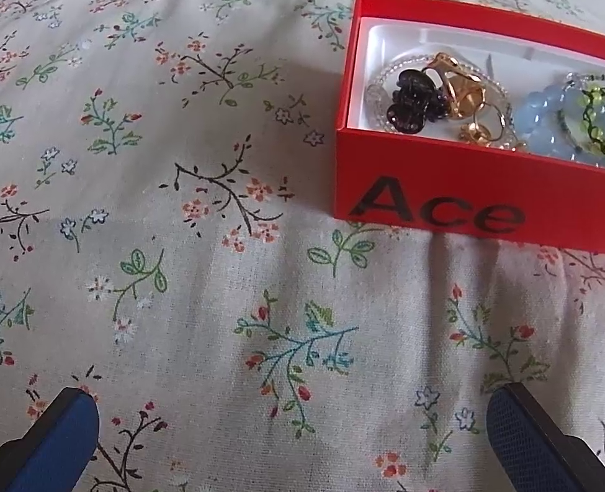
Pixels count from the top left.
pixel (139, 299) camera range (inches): 7.0
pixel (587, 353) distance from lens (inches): 6.2
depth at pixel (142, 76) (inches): 9.4
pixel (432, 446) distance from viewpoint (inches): 6.1
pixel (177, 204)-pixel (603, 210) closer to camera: pixel (603, 210)
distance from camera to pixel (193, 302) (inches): 7.0
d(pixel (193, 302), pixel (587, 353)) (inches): 6.4
